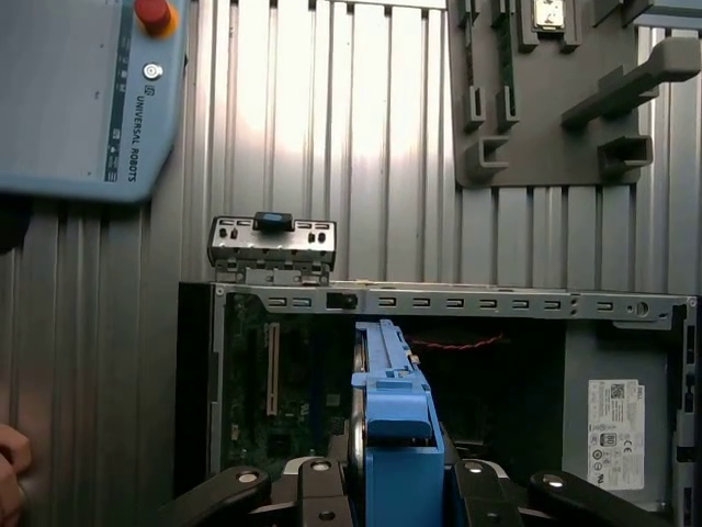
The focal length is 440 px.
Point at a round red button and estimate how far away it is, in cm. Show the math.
Position in the image: (157, 22)
Edges: (137, 17), (170, 17)
Apparent span = 170 - 137 = 33 px
Real span ≈ 2.7 cm
Distance = focal length · real span / apparent span = 440 · 2.7 / 33 = 36.0 cm
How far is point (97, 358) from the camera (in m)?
0.425
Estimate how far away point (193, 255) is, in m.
0.433
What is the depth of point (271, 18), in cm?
44.5
